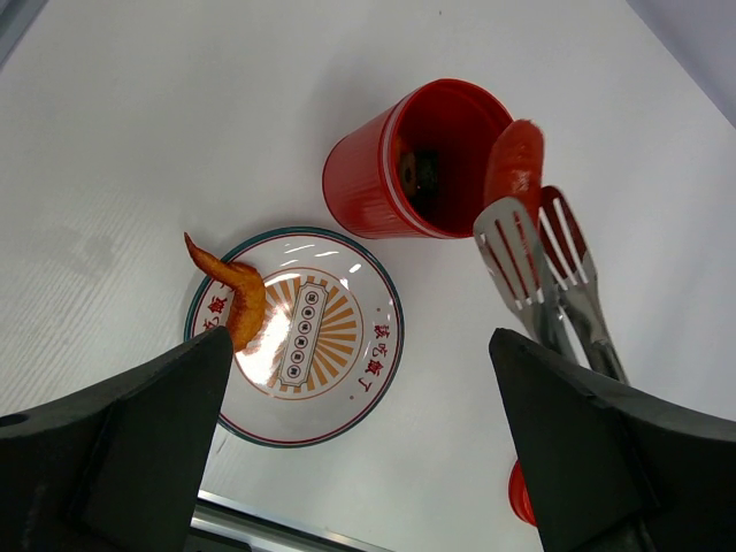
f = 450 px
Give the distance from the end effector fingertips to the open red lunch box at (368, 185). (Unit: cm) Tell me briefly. About 19.8 centimetres from the open red lunch box at (368, 185).
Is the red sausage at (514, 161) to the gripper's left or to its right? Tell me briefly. right
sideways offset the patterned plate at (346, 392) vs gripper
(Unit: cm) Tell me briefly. Something like 2.1 centimetres to the left.
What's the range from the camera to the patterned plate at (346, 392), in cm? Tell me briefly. About 43.6 centimetres from the camera.
